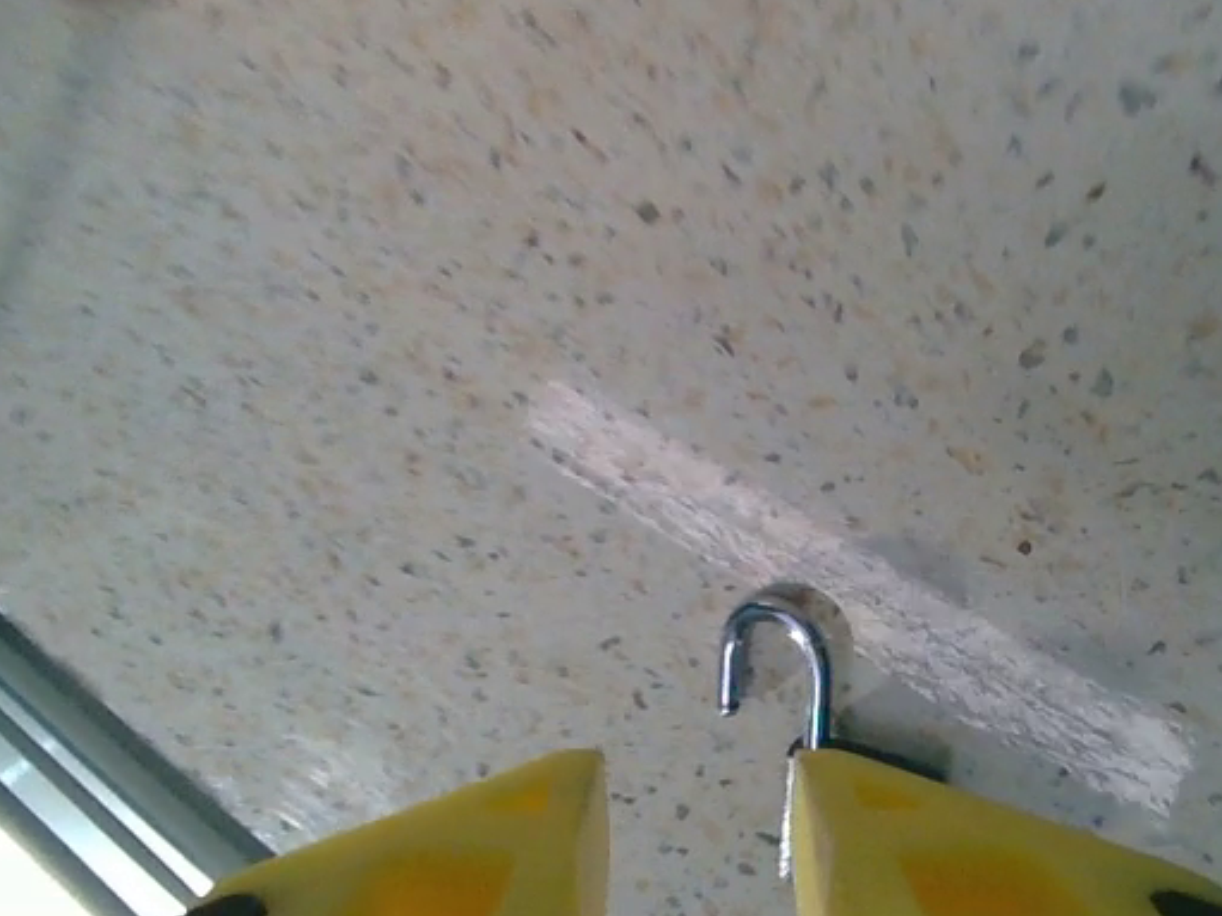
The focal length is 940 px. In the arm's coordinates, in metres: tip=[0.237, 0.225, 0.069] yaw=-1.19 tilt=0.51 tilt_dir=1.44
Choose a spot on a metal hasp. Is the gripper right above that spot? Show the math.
Metal hasp: at (764, 606)
Spot straight below the gripper: (869, 589)
Gap right in the image ≈ -0.017 m
Gap up in the image ≈ -0.005 m
Image right, in the arm's axes = (cos(yaw), sin(yaw)) = (cos(-1.19), sin(-1.19)) = (0.372, -0.928)
Image up, in the arm's axes = (-sin(yaw), cos(yaw)) = (0.928, 0.372)
Move = gap right × image right + gap up × image up = -0.017 × (0.372, -0.928) + (-0.005) × (0.928, 0.372) = (-0.011, 0.014) m
New position = tip + move = (0.237, 0.225) + (-0.011, 0.014) = (0.226, 0.239) m
Distance to move = √((-0.011)² + 0.014²) = 0.018 m
Lined up (within 0.02 m)? 0.018 < 0.02, so yes
